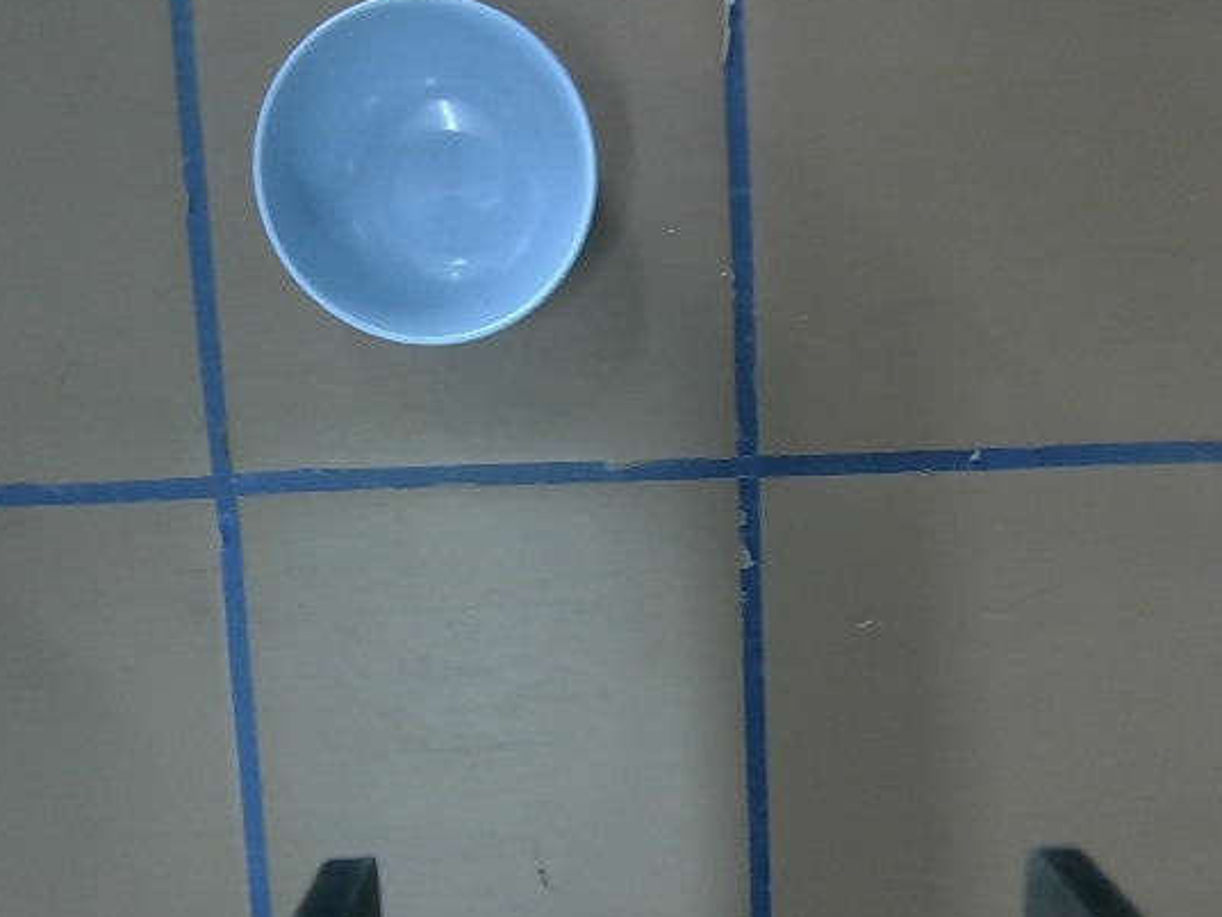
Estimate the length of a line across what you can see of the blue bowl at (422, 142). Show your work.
Real size ≈ 13.5 cm
Edges: (253, 167), (595, 167)
Apparent size = 595 − 253 = 342 px
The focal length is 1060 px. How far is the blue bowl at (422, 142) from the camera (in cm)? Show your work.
Distance = focal length × real size / apparent size = 1060 × 13.5 / 342 = 41.8 cm
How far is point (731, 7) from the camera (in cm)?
45.5
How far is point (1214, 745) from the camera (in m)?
0.487
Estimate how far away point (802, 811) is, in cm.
49.8
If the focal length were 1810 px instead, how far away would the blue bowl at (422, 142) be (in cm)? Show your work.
Distance = focal length × real size / apparent size = 1810 × 13.5 / 342 = 71.4 cm
